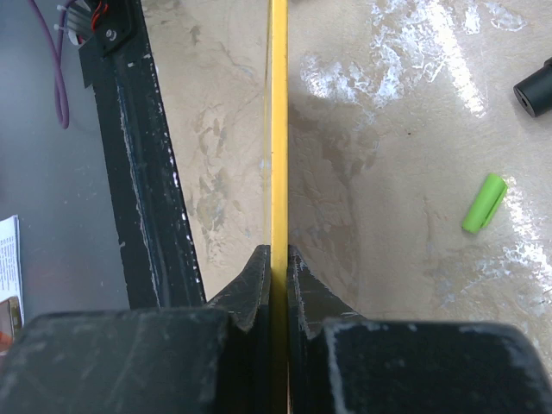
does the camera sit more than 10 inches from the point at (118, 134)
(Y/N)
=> Y
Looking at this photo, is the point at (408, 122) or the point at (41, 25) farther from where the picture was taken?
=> The point at (41, 25) sits farther back.
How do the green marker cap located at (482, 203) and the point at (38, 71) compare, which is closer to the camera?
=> That's the green marker cap located at (482, 203).
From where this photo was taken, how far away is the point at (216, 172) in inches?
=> About 14.1 inches from the camera.
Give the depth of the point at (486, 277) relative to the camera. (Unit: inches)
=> Looks like 9.2 inches.
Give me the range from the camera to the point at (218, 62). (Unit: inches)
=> It's about 14.3 inches away.
